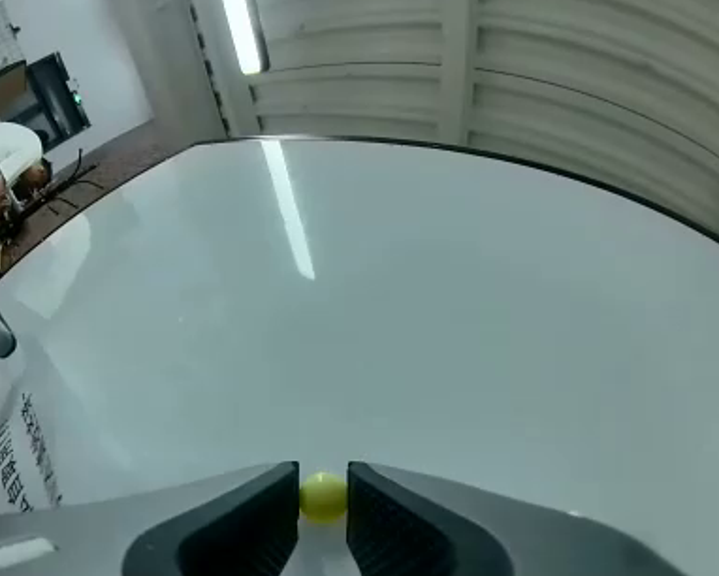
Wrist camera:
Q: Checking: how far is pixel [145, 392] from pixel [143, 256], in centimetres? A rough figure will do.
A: Roughly 17 cm
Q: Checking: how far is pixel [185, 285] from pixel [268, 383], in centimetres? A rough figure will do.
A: Roughly 12 cm
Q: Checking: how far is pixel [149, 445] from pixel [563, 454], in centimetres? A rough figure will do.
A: Roughly 19 cm
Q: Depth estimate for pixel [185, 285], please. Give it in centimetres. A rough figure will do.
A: Roughly 20 cm
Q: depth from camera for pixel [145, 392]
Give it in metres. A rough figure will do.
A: Roughly 0.13 m
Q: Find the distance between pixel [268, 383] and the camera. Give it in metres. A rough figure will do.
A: Roughly 0.13 m
